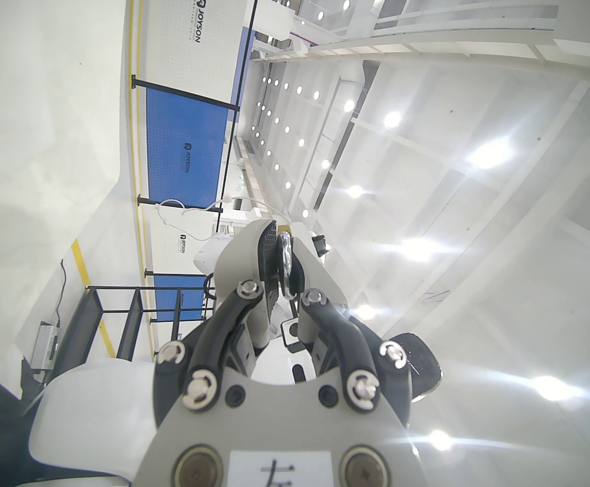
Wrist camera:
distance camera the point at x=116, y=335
288.4 centimeters
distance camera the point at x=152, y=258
417.3 centimeters
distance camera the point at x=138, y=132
269.4 centimeters
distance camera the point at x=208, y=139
290.8 centimeters
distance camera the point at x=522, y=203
441.1 centimeters
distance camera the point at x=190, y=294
483.0 centimeters
